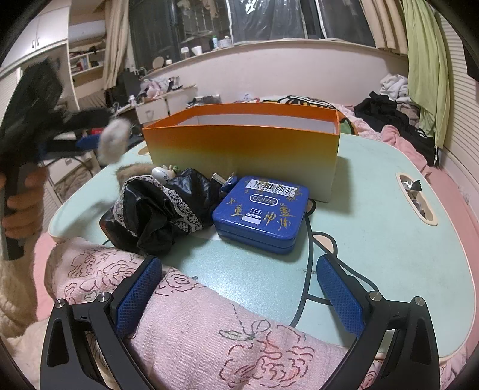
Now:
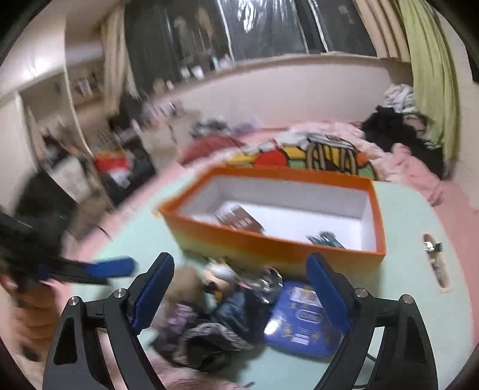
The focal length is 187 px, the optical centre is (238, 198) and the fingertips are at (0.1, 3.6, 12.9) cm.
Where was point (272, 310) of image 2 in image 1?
[225, 194]
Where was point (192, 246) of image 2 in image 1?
[166, 158]
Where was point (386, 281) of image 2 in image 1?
[358, 196]
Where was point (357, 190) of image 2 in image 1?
[323, 121]
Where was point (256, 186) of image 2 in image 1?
[232, 119]
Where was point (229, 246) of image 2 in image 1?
[198, 148]
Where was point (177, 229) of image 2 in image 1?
[154, 142]
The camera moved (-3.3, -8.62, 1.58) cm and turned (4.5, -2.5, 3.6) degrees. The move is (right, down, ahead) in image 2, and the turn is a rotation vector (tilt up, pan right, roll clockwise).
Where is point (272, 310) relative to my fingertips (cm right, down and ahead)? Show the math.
Match in image 1: (225, 194)
Lens distortion: too large to triangulate
Estimated depth ~ 13.8 cm
Right of the camera ~ 2.9 cm
Down from the camera ~ 9.5 cm
From the fingertips = (right, down, depth) - fingertips = (2.9, 9.5, 13.8) - (0.1, 3.6, 12.9) = (2.8, 5.9, 0.9) cm
Would closing now pinch that exact spot? no
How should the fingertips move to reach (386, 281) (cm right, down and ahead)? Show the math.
Match in image 1: (358, 196)
Lens distortion: too large to triangulate
Estimated depth ~ 13.8 cm
Right of the camera ~ 15.9 cm
Down from the camera ~ 8.9 cm
From the fingertips = (right, down, depth) - fingertips = (15.9, 8.9, 13.8) - (0.1, 3.6, 12.9) = (15.8, 5.3, 0.9) cm
Would closing now pinch that exact spot? no
